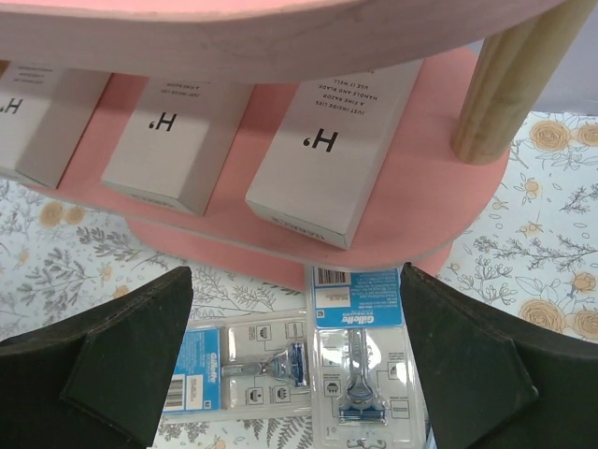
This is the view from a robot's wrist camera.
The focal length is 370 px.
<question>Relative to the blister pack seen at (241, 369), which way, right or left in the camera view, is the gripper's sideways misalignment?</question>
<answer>Right.</answer>
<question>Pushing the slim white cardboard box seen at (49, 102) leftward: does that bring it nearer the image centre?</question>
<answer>No.</answer>
